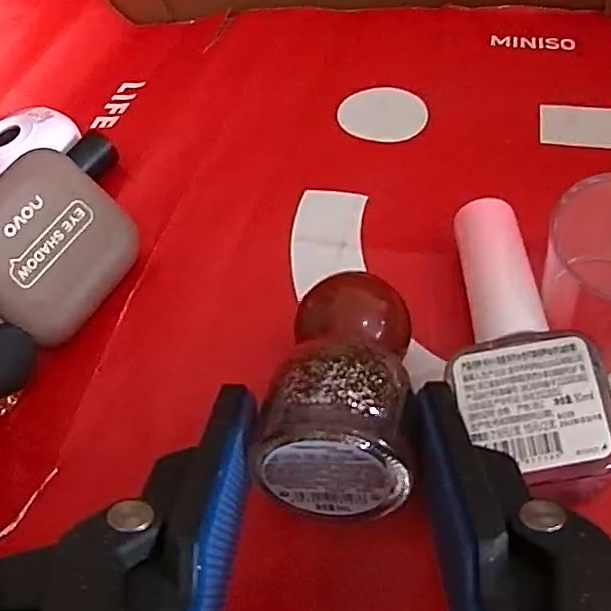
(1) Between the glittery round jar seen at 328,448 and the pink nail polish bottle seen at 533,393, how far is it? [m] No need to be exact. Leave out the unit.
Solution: 0.04
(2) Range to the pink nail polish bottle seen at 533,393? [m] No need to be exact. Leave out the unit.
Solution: 0.12
